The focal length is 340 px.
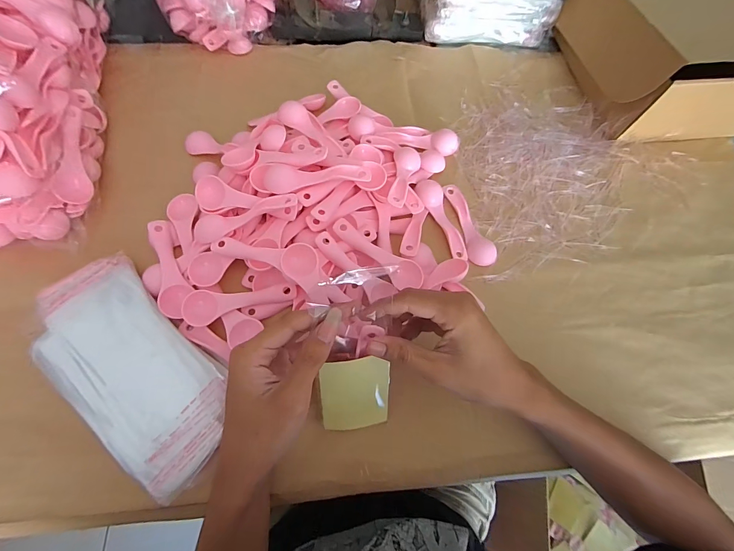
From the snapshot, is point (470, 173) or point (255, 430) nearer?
point (255, 430)

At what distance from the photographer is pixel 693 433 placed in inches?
13.52

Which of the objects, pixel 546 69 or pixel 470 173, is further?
pixel 546 69

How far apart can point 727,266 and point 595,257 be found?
0.16m

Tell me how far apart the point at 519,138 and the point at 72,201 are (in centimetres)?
55.4

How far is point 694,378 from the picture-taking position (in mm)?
361

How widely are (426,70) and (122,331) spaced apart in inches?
20.78

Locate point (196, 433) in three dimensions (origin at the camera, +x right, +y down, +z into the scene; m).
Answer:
(-0.147, 0.136, 0.289)

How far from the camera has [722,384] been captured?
1.174 feet

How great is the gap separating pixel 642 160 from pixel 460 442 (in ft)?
1.50

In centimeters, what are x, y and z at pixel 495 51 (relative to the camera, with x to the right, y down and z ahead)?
(20.8, -36.4, 54.6)

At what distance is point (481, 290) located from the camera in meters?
0.38

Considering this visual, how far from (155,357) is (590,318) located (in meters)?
0.45

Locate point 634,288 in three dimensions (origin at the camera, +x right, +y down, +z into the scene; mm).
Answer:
(308, 15, 387)

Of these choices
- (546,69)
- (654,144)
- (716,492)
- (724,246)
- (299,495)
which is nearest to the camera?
(299,495)

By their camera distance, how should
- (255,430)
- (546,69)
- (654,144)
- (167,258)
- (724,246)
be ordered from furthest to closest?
(546,69), (654,144), (724,246), (167,258), (255,430)

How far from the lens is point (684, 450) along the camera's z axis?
34.1 centimetres

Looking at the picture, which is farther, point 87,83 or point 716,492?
point 716,492

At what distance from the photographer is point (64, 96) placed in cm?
37.1

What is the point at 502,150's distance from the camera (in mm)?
450

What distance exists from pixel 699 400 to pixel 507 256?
24.3 centimetres

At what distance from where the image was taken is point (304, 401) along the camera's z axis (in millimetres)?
230

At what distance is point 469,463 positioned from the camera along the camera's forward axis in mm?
334
